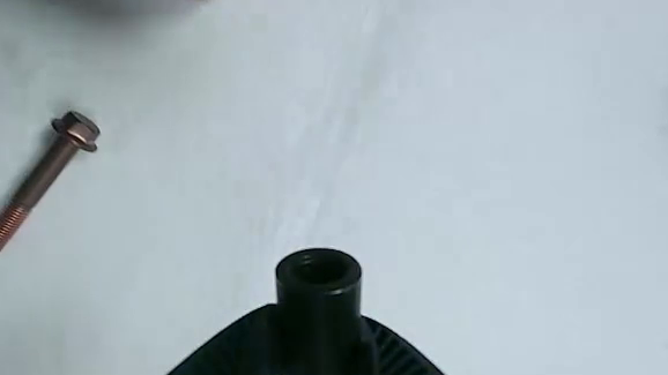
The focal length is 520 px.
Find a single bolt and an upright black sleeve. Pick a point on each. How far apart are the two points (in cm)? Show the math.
Single bolt: pixel (38, 185), depth ≈ 22.1 cm
Upright black sleeve: pixel (318, 306), depth ≈ 11.3 cm
Gap in the image plane ≈ 12.8 cm
Depth gap = 22.1 − 11.3 = 10.8 cm
Distance = √(gap in the image plane² + depth gap²) = √(12.8² + 10.8²) = 16.7 cm
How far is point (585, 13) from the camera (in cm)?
25.5
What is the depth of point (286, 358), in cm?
12.5
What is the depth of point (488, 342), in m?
0.282
